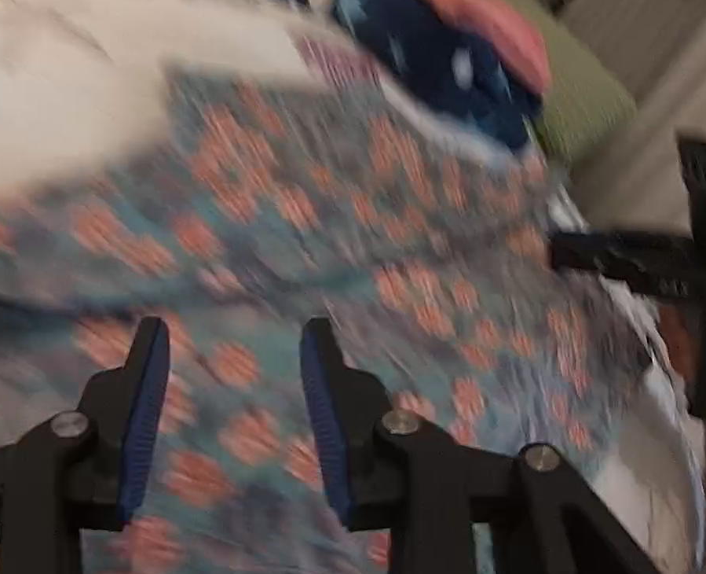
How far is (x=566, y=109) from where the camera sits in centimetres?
102.6

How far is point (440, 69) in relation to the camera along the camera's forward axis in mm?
392

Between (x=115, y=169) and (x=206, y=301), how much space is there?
0.248 ft

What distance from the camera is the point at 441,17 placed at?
0.37 meters

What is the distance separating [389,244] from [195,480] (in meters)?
0.17

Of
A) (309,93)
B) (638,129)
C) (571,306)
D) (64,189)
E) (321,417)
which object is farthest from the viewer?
(638,129)

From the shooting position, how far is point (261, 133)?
262mm

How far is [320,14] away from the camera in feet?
1.60

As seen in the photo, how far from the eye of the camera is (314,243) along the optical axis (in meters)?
0.24

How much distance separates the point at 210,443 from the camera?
0.16m

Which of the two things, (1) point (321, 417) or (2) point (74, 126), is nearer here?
(1) point (321, 417)

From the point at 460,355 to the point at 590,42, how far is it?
131.4 cm

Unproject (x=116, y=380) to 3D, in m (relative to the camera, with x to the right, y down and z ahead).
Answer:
(-0.045, 0.020, 0.086)

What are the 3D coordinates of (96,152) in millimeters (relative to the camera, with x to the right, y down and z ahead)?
(-117, -61, 194)

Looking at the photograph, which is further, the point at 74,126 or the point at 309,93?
the point at 309,93

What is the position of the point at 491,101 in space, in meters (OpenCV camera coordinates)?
(0.144, -0.174, 0.441)

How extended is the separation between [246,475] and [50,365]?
3.05 inches

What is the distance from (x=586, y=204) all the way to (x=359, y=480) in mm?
1452

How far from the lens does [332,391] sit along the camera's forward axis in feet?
0.31

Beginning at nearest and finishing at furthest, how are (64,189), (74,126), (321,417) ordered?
(321,417), (64,189), (74,126)

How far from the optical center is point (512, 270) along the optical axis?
1.117ft

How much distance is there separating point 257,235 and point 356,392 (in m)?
0.14

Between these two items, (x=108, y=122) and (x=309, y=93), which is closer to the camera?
(x=108, y=122)
